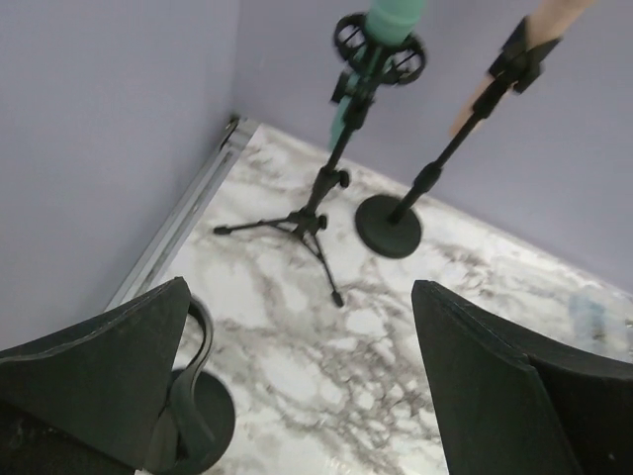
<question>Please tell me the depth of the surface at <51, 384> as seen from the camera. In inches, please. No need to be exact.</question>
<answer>3 in.</answer>
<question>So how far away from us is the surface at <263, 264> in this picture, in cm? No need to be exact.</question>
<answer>52 cm.</answer>
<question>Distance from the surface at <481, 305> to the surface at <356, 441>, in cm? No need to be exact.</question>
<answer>28 cm.</answer>
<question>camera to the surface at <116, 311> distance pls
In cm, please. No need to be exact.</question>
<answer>11 cm.</answer>
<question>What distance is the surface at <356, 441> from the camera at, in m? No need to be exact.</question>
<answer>0.45 m.</answer>
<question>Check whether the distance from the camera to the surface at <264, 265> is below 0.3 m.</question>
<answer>No.</answer>
